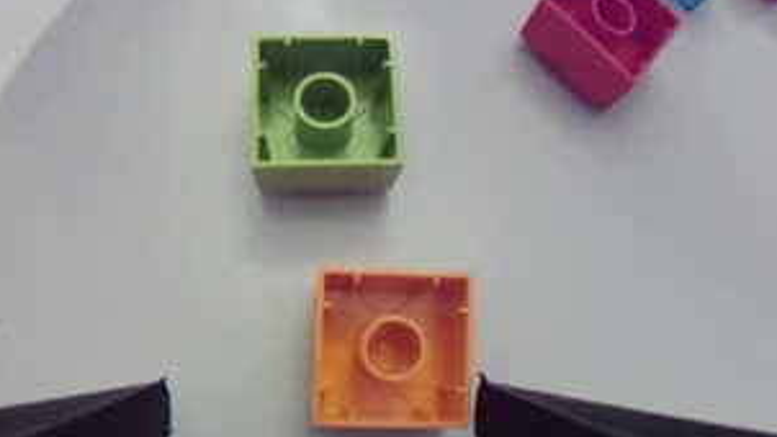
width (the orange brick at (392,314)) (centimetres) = 3
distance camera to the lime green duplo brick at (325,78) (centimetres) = 12
